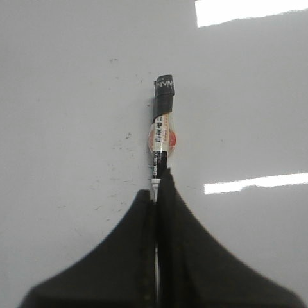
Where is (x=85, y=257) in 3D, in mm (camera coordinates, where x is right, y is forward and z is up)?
(-16, 75, -24)

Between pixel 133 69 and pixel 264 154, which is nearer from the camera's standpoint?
pixel 264 154

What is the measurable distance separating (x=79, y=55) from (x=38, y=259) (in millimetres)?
229

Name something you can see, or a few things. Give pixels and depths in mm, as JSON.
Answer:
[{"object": "marker", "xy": [161, 132], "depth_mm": 319}, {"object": "whiteboard", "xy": [37, 116], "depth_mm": 361}]

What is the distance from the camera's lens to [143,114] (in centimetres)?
35.1

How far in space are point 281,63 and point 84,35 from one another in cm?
23.0

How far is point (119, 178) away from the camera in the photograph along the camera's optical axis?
34.1 cm

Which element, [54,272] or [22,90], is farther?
[22,90]

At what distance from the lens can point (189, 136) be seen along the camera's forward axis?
1.123ft

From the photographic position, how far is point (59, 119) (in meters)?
0.358

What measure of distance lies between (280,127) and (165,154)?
128mm

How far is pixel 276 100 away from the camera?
34.0 cm

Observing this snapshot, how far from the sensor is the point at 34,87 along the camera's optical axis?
1.205ft

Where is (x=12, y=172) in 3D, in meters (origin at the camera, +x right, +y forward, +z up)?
(-0.156, 0.353, -0.020)

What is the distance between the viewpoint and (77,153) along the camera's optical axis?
350 mm

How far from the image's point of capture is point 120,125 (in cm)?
35.1

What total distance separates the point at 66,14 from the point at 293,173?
0.318 m

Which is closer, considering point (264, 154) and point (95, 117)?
point (264, 154)
